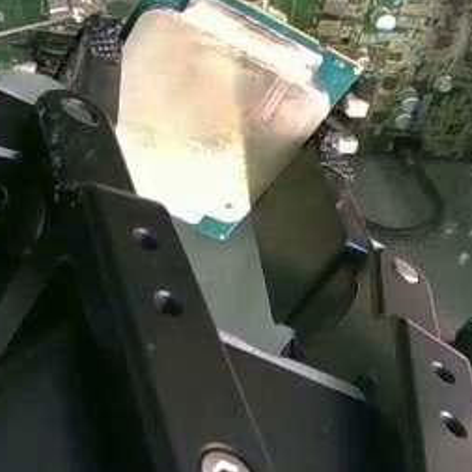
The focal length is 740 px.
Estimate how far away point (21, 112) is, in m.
0.115
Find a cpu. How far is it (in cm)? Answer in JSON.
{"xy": [213, 116], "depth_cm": 14.6}
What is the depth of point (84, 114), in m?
0.114
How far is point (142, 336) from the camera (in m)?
0.071
